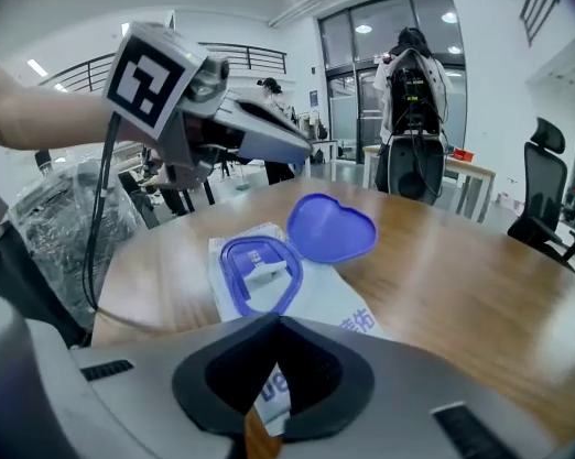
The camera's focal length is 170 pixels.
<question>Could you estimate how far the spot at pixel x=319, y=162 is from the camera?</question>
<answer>~4.24 m</answer>
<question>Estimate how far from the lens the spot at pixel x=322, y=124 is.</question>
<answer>~3.82 m</answer>
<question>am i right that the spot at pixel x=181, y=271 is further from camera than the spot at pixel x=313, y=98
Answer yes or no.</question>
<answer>no</answer>
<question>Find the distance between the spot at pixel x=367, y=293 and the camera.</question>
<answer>~0.15 m</answer>
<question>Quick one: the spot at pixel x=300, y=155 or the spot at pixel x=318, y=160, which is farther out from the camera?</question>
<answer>the spot at pixel x=318, y=160</answer>
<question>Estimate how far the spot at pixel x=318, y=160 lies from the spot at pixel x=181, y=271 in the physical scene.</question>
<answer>~4.55 m</answer>
